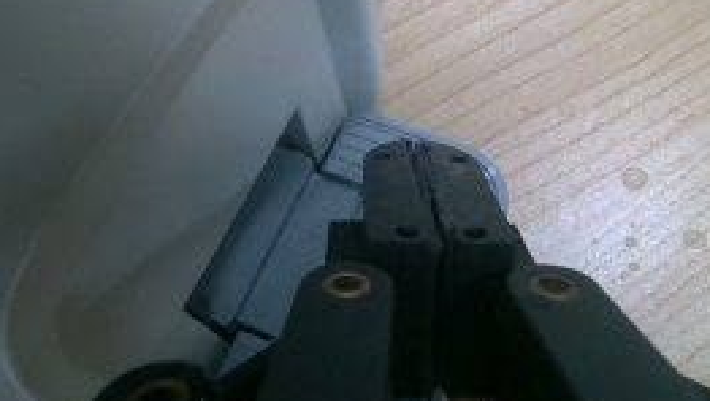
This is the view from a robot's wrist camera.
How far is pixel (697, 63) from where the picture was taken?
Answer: 13.4 cm
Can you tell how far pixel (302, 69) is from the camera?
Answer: 10.0 cm
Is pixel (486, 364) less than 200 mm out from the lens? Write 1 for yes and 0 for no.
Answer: 1
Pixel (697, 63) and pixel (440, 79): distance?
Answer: 6.0 cm
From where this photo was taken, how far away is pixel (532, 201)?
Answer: 12.4 cm
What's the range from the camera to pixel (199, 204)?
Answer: 8.8 cm
